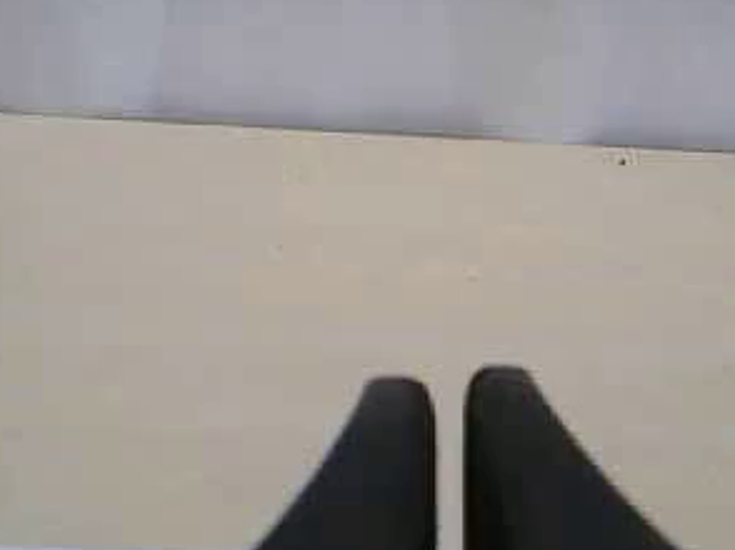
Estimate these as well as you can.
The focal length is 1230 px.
### If I'm looking through this camera, how far away is the point at (661, 406)? Measure in mm.
501 mm

### Check whether the distance from the camera to the point at (141, 56) is below 1000 mm.
yes

### Distance, the point at (546, 86) to the point at (533, 536)? Measure in mm.
643 mm

